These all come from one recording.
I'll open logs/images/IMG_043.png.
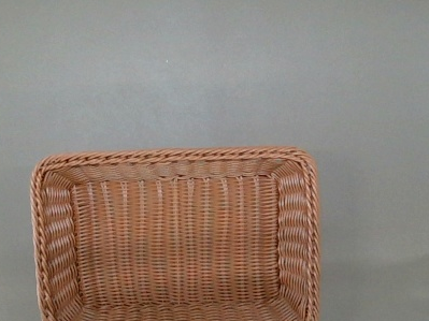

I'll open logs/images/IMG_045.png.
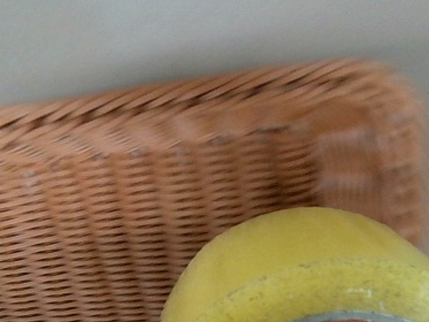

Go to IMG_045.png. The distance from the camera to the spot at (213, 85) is 19.4 centimeters.
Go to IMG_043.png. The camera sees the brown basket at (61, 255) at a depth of 50.6 centimeters.
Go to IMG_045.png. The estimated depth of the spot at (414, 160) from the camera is 18.6 centimeters.
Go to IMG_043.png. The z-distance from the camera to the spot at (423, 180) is 58.6 centimeters.
